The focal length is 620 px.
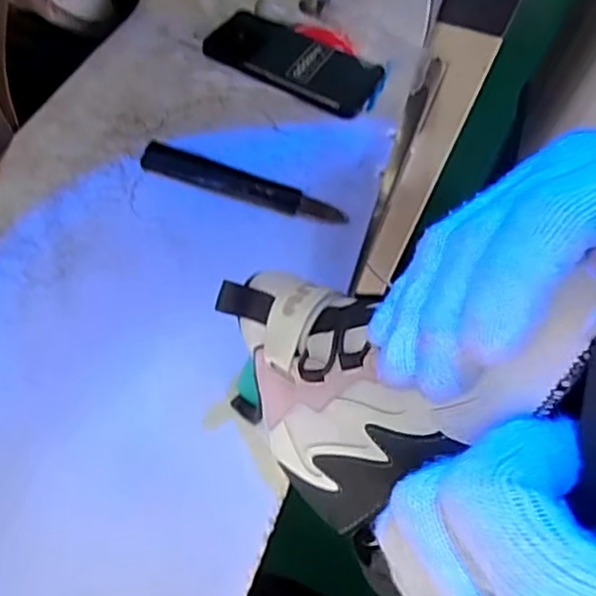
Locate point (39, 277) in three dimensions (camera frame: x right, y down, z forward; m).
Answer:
(-0.179, -0.014, 0.411)

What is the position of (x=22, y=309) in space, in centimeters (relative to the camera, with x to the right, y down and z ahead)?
(-18.3, 0.8, 39.5)

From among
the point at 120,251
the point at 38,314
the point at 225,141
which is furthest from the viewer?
the point at 225,141

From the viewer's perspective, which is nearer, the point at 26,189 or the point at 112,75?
the point at 26,189

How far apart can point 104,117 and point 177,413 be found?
0.935ft

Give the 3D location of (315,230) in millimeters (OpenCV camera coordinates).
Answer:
(12, -53, 483)

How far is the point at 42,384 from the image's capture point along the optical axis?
1.208ft

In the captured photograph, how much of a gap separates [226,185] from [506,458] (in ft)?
1.115

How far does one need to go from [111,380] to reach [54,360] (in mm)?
40

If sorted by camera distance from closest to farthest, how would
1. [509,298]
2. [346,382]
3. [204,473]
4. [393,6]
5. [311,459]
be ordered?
[509,298] < [346,382] < [311,459] < [204,473] < [393,6]

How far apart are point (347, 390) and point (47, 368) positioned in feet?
0.673

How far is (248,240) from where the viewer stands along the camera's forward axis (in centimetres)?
47.1

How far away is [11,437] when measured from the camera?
342 millimetres

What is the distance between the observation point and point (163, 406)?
1.235ft

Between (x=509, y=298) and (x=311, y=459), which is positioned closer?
(x=509, y=298)

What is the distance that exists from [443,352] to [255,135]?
376mm

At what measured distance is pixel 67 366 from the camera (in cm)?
37.9

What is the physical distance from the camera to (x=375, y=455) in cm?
27.6

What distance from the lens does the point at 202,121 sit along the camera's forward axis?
539mm

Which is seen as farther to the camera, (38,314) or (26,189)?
(26,189)

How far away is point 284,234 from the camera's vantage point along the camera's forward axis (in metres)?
0.478

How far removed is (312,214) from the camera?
487mm

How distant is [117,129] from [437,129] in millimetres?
381
